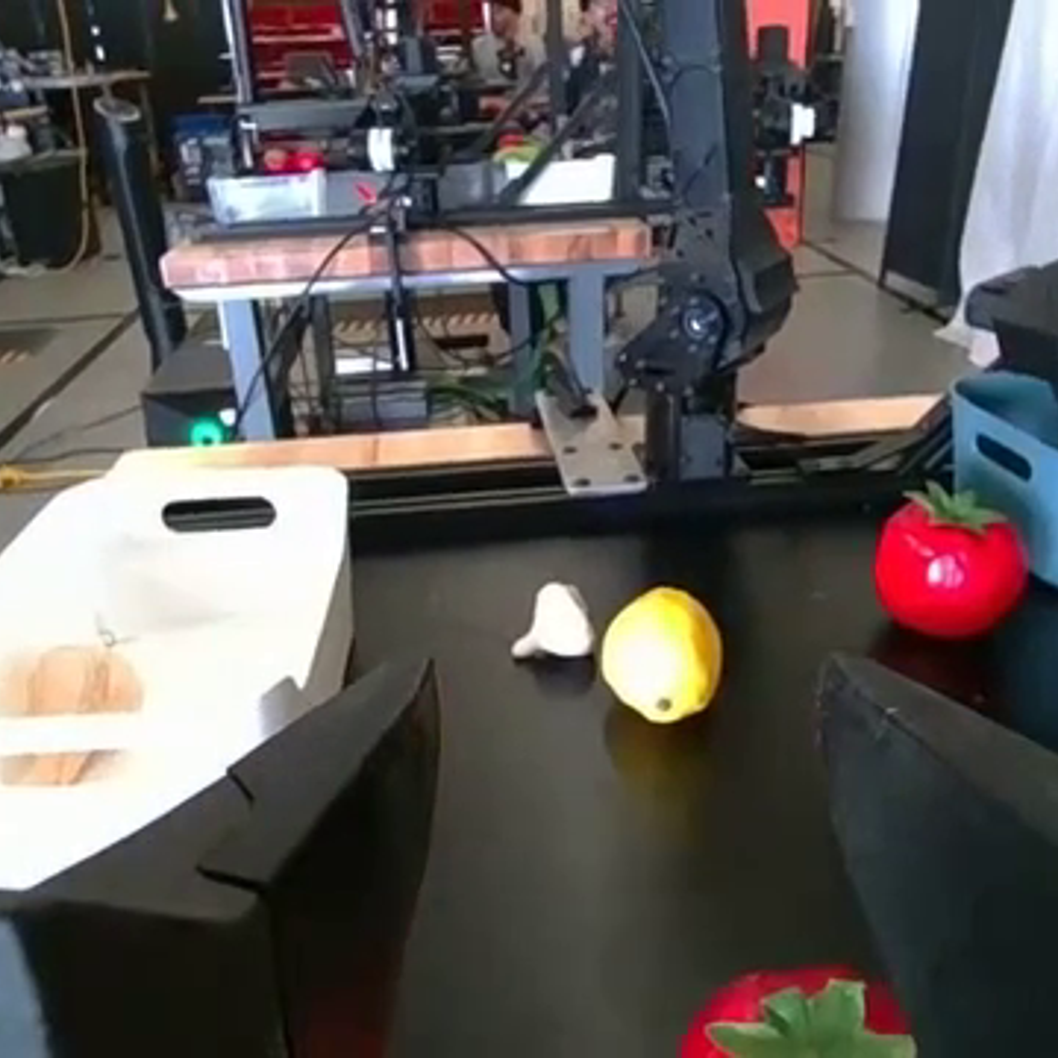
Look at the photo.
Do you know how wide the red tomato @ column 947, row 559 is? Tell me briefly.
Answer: Somewhere near 0.067 meters.
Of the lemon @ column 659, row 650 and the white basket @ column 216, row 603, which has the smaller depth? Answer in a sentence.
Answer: The lemon is closest.
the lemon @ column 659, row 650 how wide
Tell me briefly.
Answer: Around 0.053 meters, I'd say.
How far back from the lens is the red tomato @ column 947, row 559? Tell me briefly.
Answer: Estimated at 0.436 meters.
